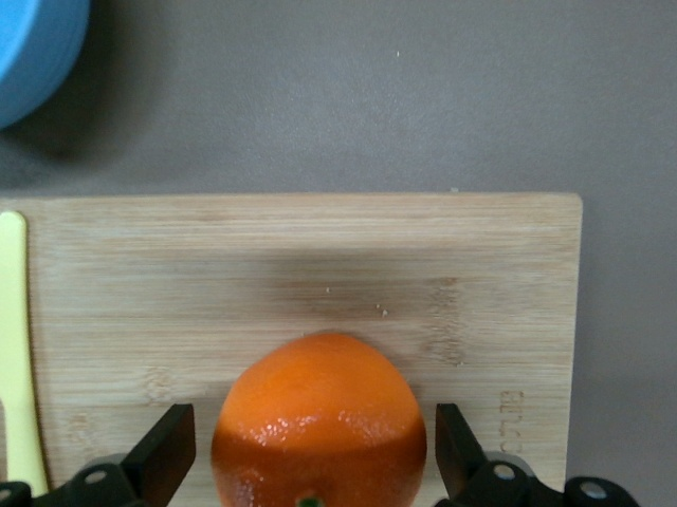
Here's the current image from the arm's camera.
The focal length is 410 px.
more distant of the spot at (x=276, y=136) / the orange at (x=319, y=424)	The spot at (x=276, y=136)
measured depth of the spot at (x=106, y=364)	18 centimetres
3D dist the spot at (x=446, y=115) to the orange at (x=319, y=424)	13 centimetres
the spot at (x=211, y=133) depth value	18 centimetres
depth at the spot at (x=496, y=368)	18 centimetres
